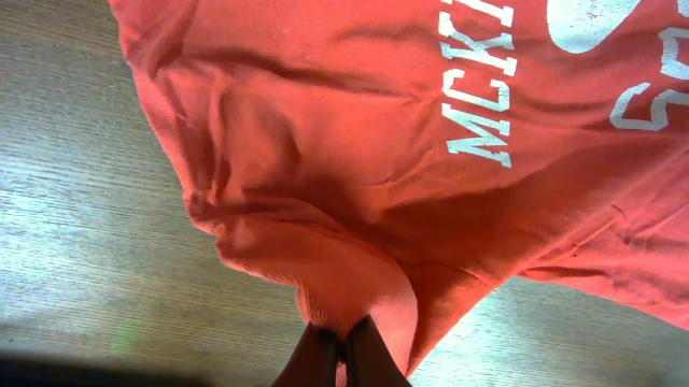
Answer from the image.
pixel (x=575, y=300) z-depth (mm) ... 241
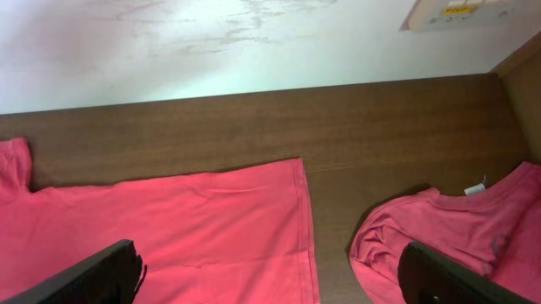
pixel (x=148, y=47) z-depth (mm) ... 357
